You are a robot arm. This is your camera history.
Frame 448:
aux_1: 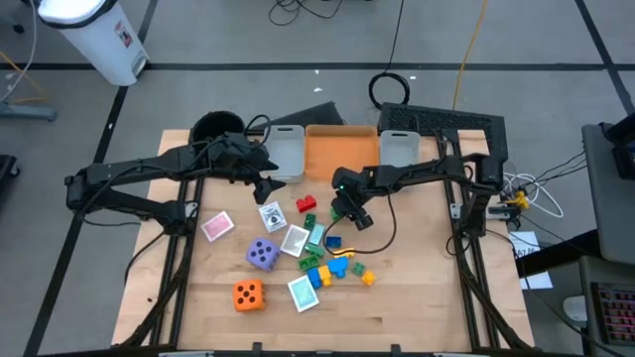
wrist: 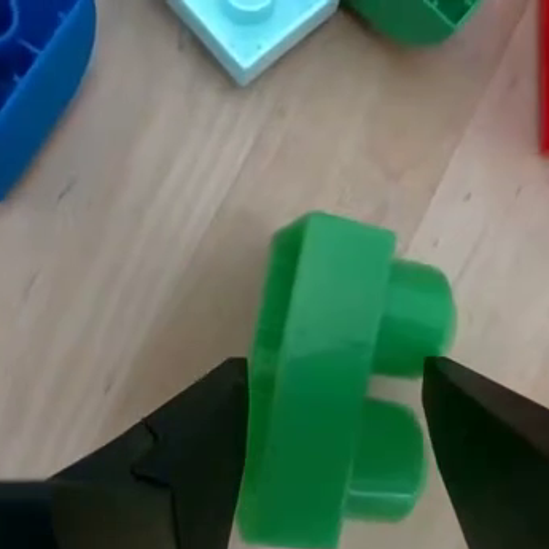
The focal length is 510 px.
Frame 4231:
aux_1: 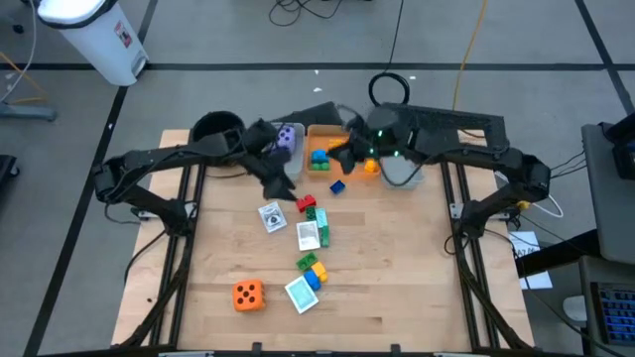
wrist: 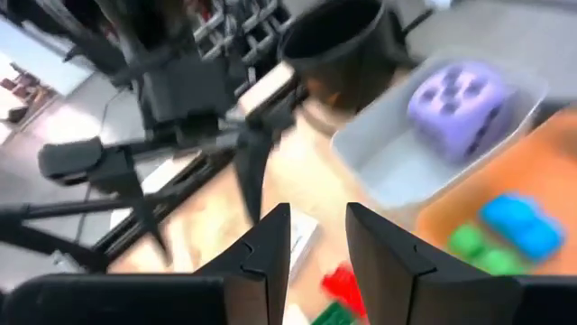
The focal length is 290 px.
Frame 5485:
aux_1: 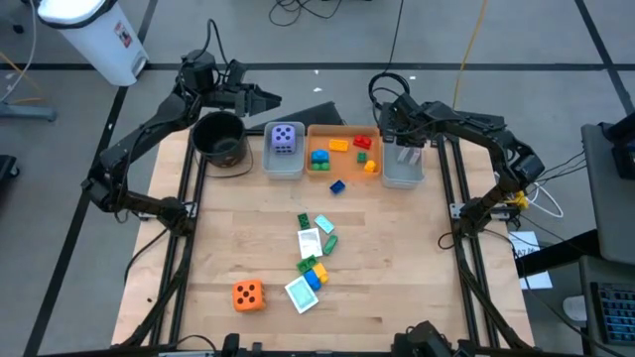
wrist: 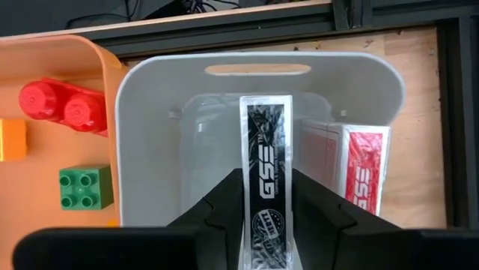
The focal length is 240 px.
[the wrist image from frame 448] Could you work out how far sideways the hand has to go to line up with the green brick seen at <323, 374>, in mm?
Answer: left 3 mm
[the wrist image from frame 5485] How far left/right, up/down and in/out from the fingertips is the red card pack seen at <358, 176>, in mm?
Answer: right 40 mm, up 4 mm, back 6 mm
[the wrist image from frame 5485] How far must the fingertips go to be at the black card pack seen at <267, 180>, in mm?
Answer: roughly 21 mm
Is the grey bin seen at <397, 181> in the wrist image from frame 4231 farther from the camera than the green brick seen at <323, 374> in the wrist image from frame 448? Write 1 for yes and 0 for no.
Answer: 1
